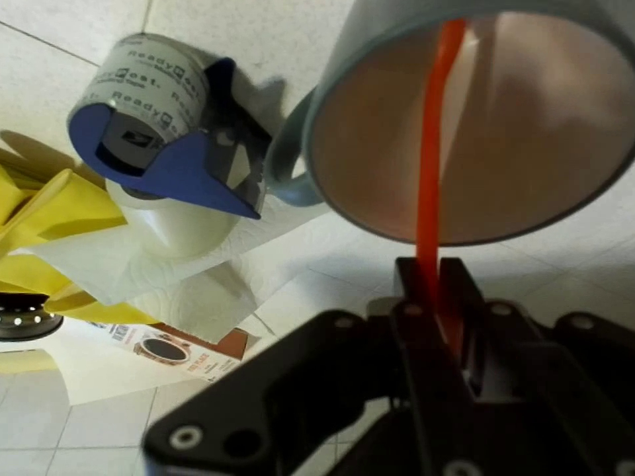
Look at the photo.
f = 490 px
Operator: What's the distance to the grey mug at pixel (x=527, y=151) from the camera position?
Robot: 161 millimeters
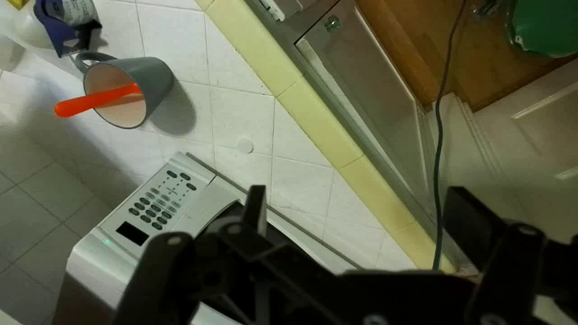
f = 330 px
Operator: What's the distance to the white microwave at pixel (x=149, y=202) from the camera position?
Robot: 487 millimeters
